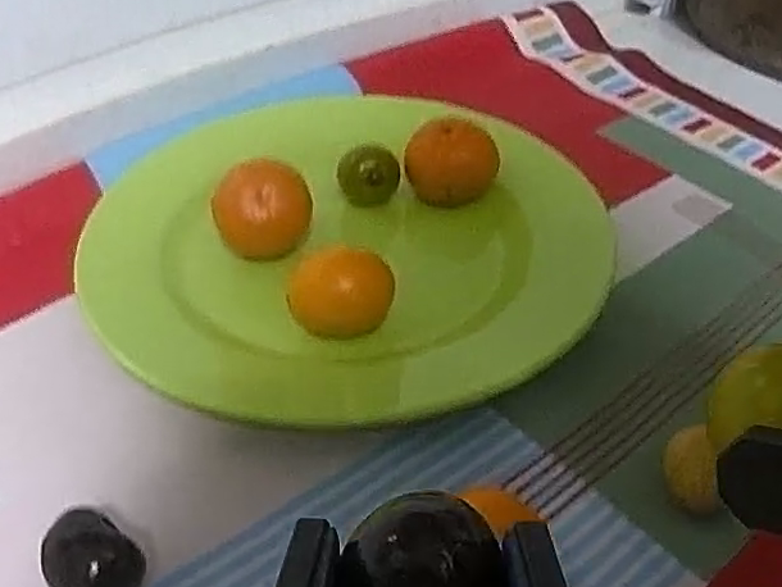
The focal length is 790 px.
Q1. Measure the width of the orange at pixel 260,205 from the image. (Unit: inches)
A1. Approximately 1.6 in

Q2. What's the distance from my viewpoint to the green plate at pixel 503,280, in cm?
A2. Approximately 30.7 cm

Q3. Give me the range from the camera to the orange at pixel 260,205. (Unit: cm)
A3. Approximately 29.9 cm

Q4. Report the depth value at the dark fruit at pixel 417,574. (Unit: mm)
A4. Approximately 107 mm

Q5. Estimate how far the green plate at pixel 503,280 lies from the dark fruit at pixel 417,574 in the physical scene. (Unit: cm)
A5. Approximately 21.1 cm

